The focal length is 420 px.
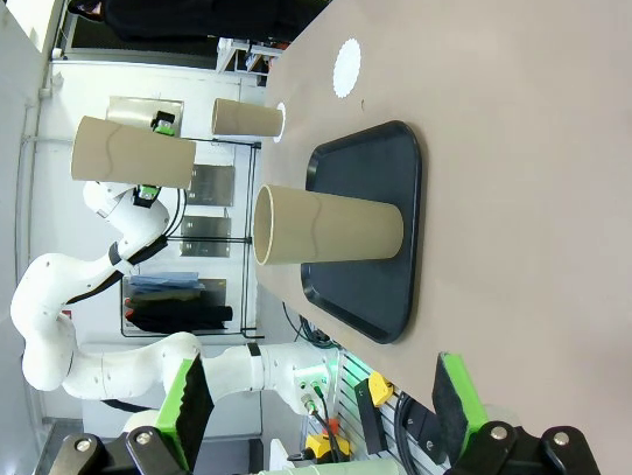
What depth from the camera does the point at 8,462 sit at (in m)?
2.790

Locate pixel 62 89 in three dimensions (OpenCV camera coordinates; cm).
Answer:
(-264.5, -156.5, 369.2)

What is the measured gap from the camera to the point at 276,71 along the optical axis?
40.48 inches

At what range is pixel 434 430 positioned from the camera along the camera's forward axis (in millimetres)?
594

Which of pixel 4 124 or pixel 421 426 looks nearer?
pixel 421 426

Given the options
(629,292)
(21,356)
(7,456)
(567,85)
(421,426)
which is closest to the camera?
(629,292)

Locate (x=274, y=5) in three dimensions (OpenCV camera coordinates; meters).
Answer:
(-0.231, -1.314, 2.146)

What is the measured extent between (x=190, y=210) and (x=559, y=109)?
4.089 metres

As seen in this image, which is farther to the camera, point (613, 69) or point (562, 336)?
point (562, 336)

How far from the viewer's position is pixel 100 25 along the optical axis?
3842mm

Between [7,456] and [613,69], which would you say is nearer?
[613,69]

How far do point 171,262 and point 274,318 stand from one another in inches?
45.15

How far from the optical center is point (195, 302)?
397.6 cm

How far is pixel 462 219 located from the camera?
1.271 feet

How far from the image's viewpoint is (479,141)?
0.366 meters

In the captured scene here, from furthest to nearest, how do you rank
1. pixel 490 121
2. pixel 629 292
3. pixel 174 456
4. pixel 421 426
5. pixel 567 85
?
pixel 421 426, pixel 490 121, pixel 567 85, pixel 629 292, pixel 174 456

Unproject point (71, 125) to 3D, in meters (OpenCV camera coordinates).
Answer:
(-2.498, -1.160, 3.742)

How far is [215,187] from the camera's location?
4.175 meters

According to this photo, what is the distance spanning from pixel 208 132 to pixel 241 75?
729 mm

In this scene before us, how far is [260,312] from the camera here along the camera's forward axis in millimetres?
4236

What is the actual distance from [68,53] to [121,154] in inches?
175.08

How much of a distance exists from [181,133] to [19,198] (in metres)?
1.785

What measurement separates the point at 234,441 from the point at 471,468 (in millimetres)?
5484
